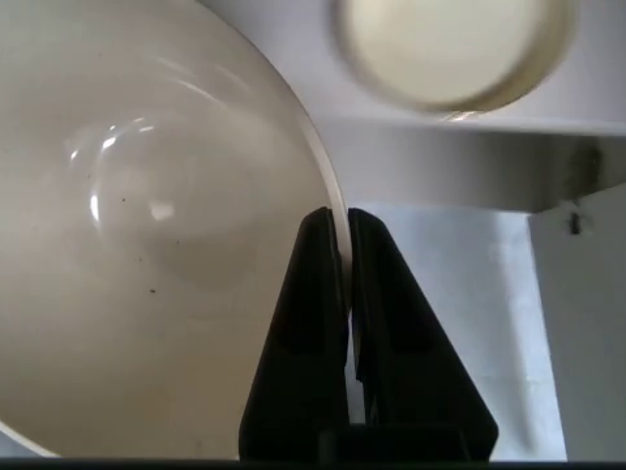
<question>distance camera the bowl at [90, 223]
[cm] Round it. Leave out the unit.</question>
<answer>18</answer>
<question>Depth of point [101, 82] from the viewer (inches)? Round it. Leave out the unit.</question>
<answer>6</answer>
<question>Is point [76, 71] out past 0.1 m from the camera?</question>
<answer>yes</answer>
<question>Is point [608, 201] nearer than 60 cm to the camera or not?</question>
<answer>yes</answer>
